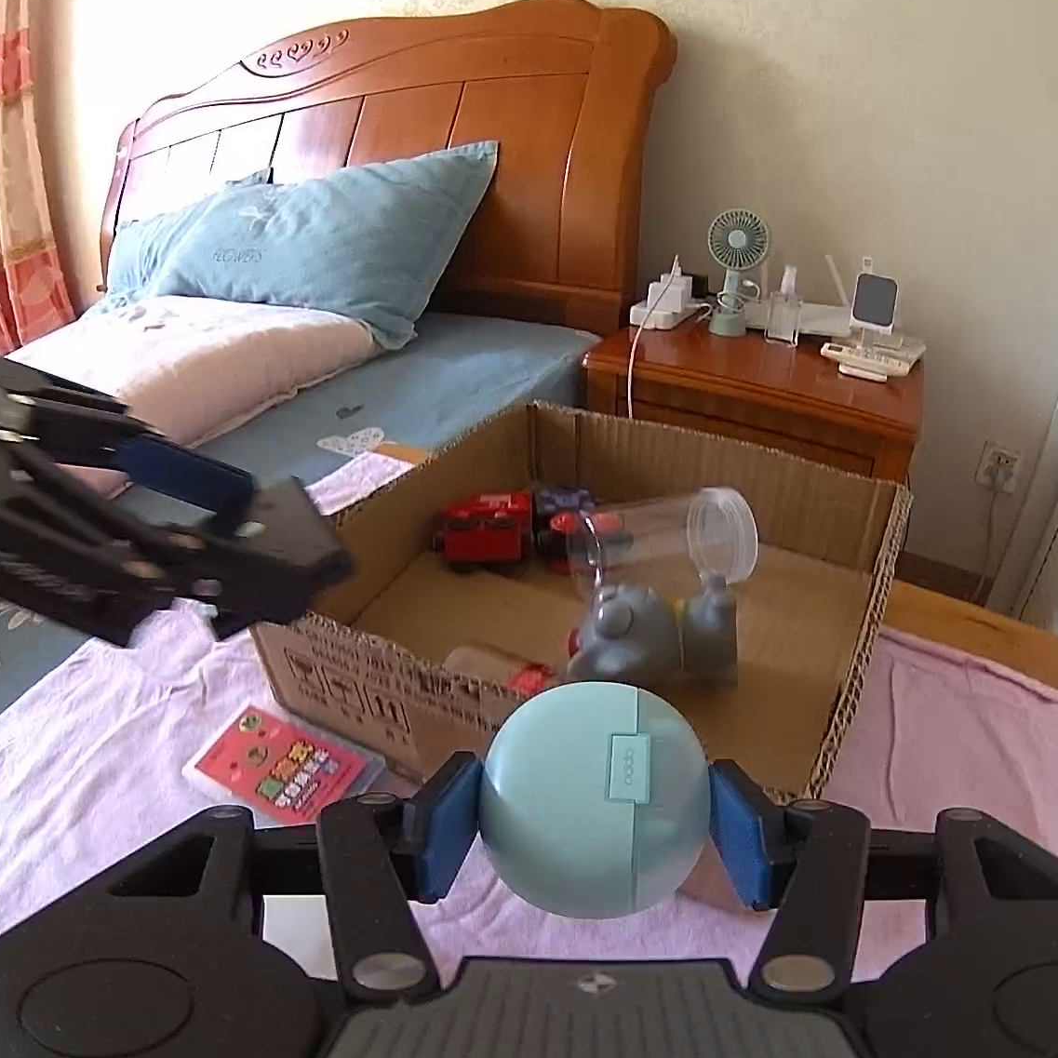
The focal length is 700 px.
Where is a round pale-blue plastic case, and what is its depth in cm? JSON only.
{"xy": [593, 801], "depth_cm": 11.8}
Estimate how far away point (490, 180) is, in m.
1.03
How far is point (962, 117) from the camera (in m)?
0.80
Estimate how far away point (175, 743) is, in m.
0.30
